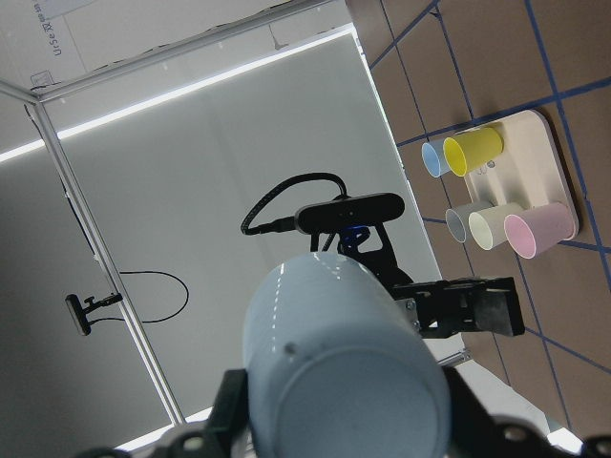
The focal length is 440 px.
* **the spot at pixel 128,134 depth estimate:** 213.7 centimetres.
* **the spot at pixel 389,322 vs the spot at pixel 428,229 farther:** The spot at pixel 428,229.
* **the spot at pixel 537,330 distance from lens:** 95.6 centimetres.
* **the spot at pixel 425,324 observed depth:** 26.5 centimetres.
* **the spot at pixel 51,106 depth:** 122.6 centimetres.
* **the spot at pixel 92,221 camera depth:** 118.7 centimetres.
